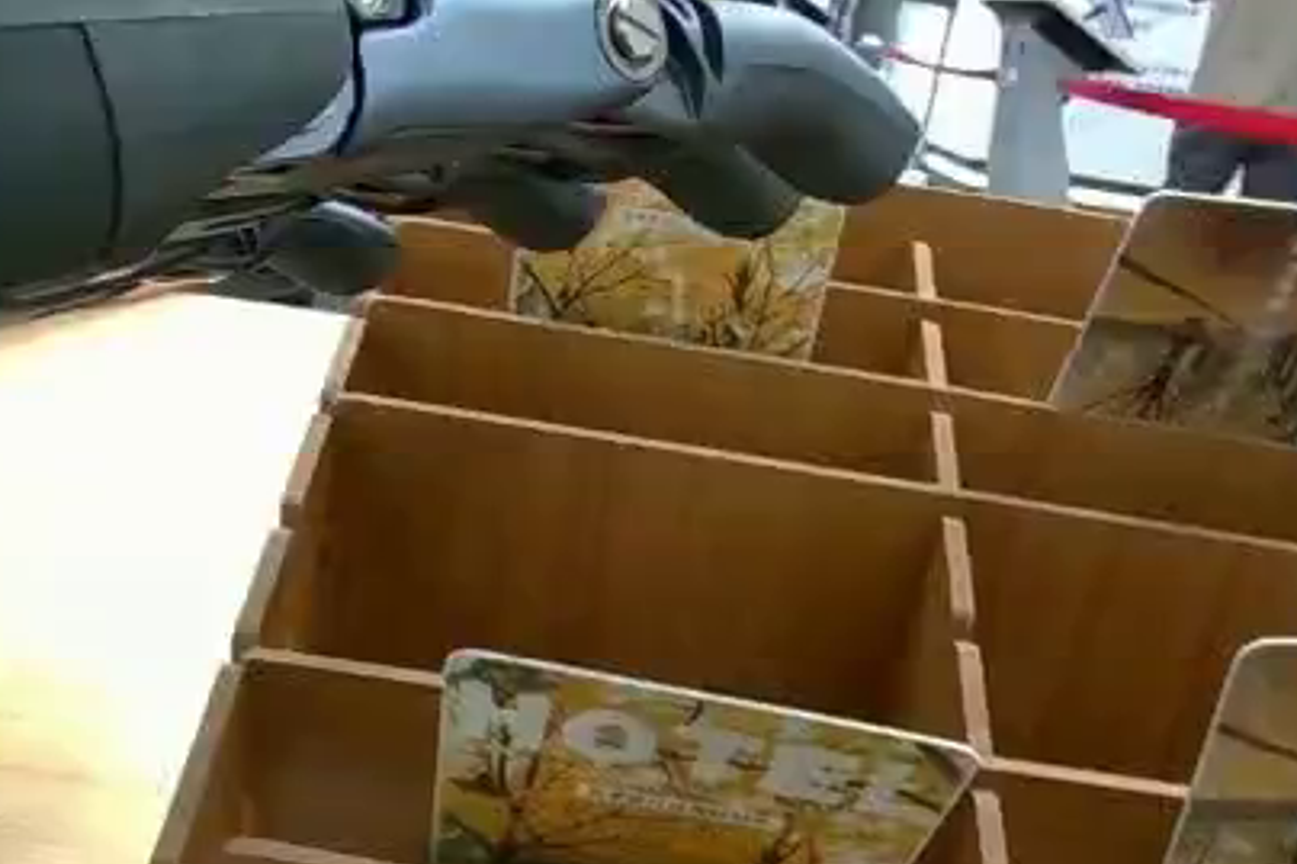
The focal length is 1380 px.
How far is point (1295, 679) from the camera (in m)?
0.127
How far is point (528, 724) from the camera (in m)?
0.119
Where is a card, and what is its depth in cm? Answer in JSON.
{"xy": [685, 791], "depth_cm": 12.3}
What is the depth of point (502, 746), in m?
0.122
